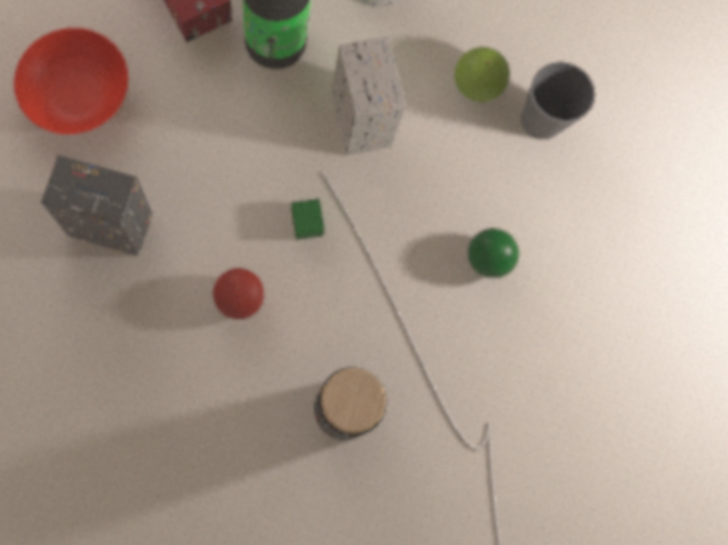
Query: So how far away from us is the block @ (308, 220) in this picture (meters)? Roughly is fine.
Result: 1.3
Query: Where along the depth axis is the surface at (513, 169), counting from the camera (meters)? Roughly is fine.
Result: 1.4
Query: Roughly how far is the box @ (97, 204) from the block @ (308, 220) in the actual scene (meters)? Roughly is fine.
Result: 0.3
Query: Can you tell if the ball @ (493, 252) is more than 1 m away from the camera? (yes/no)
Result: yes
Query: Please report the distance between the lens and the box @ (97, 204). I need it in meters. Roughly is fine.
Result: 1.2
